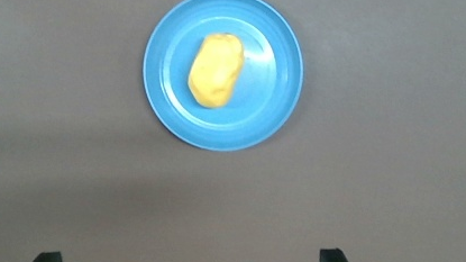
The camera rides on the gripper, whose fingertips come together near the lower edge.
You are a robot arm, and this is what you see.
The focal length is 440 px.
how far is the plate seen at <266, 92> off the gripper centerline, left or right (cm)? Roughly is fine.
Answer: right 7
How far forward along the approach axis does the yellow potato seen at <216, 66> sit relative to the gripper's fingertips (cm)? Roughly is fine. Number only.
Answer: 35
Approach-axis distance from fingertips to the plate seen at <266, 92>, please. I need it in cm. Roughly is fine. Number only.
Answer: 40
